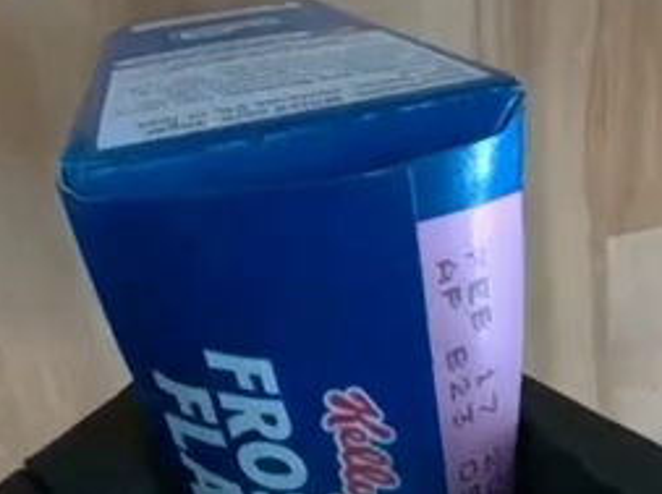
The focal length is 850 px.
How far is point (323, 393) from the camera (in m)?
0.07
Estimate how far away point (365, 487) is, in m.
0.08
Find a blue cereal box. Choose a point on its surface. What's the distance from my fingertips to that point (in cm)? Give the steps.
Where the fingertips would meet: pixel (342, 391), depth ~ 10.9 cm
Blue cereal box: pixel (291, 179), depth ~ 6.8 cm
Ahead = object depth - fingertip depth = 6.8 - 10.9 = -4.1 cm
Right of the fingertips ~ -0.8 cm
Down from the fingertips ~ -2.4 cm
Straight-line distance = sqrt(ahead**2 + right**2 + down**2) = sqrt((-4.1)**2 + (-0.8)**2 + (-2.4)**2) = 4.8 cm
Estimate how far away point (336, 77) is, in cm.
8.4
